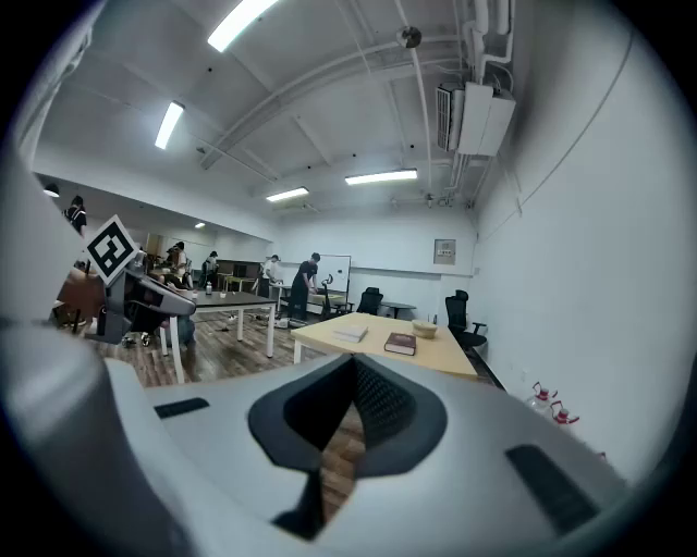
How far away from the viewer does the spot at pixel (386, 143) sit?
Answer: Looks like 2.27 m.
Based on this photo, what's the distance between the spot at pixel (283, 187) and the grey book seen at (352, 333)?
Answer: 4.19 m or so.
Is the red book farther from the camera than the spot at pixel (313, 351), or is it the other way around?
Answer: The spot at pixel (313, 351) sits farther back.
